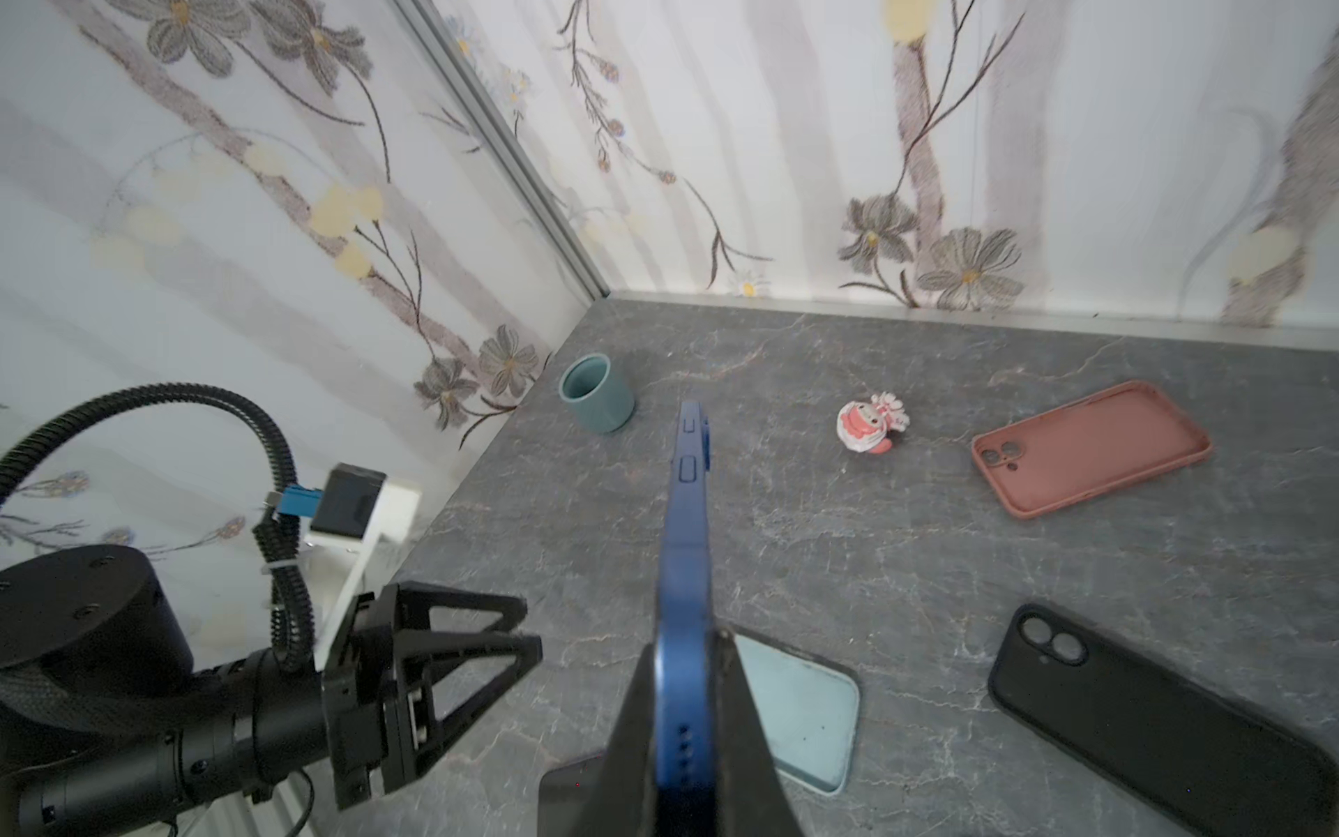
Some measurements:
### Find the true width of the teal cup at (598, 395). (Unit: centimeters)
10.5 cm wide.

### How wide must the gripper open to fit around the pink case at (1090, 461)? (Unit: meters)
Looks like 0.081 m.

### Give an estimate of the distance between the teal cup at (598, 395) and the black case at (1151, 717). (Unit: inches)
That's roughly 20.7 in.

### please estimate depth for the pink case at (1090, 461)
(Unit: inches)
15.2 in, roughly.

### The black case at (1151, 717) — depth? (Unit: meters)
The camera is 0.291 m from the black case at (1151, 717).

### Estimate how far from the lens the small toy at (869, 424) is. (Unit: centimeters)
Estimated at 44.5 cm.

